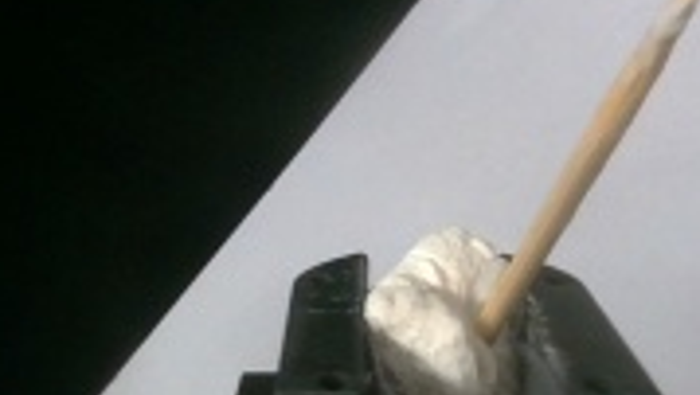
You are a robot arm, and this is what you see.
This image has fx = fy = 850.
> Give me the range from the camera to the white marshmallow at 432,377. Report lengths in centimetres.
roughly 9.1 centimetres
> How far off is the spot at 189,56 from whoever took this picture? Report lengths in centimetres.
roughly 57.0 centimetres
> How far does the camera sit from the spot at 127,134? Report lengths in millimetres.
roughly 566 millimetres
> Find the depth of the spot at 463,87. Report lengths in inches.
roughly 15.0 inches
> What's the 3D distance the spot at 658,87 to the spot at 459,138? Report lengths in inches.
roughly 3.4 inches
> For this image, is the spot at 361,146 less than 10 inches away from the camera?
no
